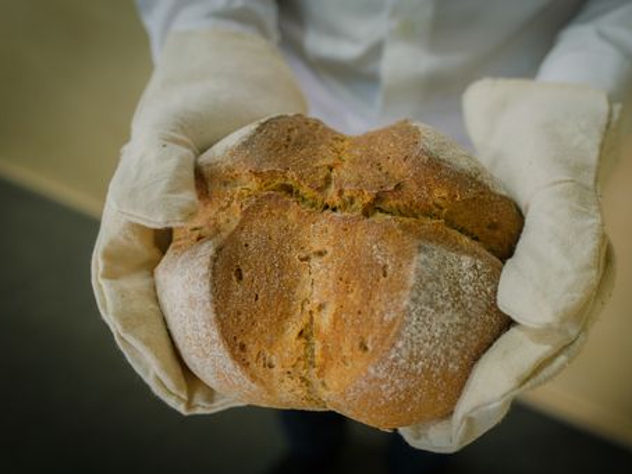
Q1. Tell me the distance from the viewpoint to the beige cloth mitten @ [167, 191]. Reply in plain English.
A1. In camera coordinates, the beige cloth mitten @ [167, 191] has a depth of 64.4 cm.

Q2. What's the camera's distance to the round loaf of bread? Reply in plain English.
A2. The estimated depth of the round loaf of bread from the camera is 63.9 cm.

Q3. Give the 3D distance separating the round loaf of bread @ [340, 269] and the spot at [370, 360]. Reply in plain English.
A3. Straight-line distance, the round loaf of bread @ [340, 269] to the spot at [370, 360]: 6.1 cm.

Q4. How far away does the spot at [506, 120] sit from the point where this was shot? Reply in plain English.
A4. In camera coordinates, the spot at [506, 120] has a depth of 73.0 cm.

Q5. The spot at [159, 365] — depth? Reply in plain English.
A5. The distance from the camera to the spot at [159, 365] is 66.0 cm.

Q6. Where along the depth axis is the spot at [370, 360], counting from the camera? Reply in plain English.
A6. The image puts the spot at [370, 360] at a depth of 62.0 cm.

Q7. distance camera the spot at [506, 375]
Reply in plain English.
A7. Relative to the camera, the spot at [506, 375] sits at a depth of 62.3 cm.

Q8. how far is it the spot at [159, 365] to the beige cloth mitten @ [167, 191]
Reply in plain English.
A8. In the real scene, the spot at [159, 365] and the beige cloth mitten @ [167, 191] are separated by 11.4 cm, point to point.

